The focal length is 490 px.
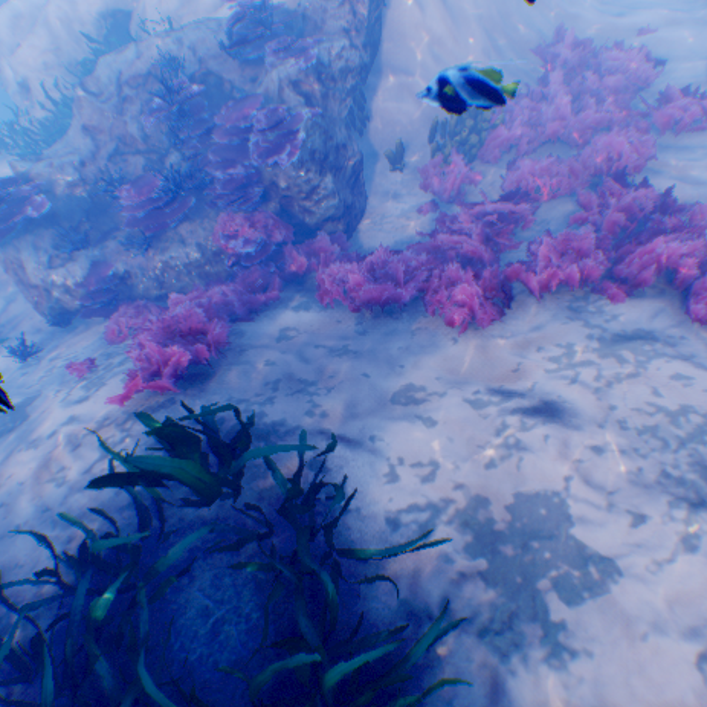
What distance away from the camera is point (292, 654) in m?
3.44

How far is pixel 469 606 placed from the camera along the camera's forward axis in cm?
395

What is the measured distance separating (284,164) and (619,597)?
7152mm

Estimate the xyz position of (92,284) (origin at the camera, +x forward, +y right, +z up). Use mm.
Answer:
(9036, -4729, 1212)

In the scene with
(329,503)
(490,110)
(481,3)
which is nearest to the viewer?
(329,503)

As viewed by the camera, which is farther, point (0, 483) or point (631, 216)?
point (631, 216)

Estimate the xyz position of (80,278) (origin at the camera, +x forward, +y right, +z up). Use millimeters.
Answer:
(9143, -5003, 1336)

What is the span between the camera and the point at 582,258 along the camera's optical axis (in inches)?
246

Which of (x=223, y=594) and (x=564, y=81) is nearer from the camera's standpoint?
(x=223, y=594)

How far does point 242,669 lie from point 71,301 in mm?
7949

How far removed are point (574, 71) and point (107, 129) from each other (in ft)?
33.8

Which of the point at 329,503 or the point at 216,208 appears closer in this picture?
the point at 329,503

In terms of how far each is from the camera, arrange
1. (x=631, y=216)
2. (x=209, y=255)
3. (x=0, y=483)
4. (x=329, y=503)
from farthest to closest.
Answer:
(x=209, y=255) > (x=631, y=216) > (x=0, y=483) > (x=329, y=503)

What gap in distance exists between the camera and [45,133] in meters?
14.1

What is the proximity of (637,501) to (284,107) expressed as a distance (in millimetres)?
8360

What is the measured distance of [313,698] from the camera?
3171 millimetres

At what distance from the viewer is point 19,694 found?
12.9 feet

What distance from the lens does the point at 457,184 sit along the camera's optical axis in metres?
9.52

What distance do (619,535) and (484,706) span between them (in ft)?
6.04

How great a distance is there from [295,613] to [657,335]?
5.00 metres

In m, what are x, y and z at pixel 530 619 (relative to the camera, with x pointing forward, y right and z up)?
(3.85, 1.45, -2.19)

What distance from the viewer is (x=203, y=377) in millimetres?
6157

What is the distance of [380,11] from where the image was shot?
10.4 metres
